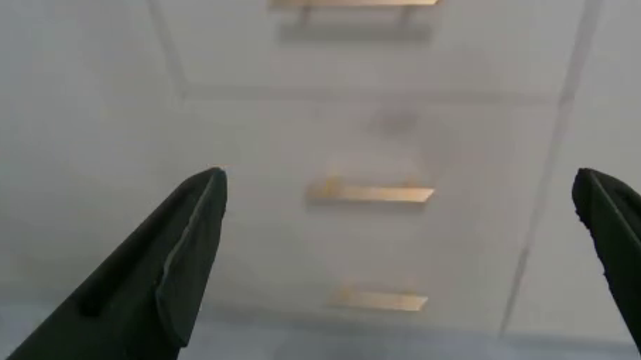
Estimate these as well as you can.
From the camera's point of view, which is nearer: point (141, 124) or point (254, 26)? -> Point (254, 26)
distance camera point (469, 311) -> 702 mm
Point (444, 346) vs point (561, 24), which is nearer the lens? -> Point (561, 24)
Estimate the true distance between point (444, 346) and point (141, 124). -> 555 mm
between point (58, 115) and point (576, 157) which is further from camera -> Point (58, 115)
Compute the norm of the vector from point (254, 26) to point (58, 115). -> 270 mm
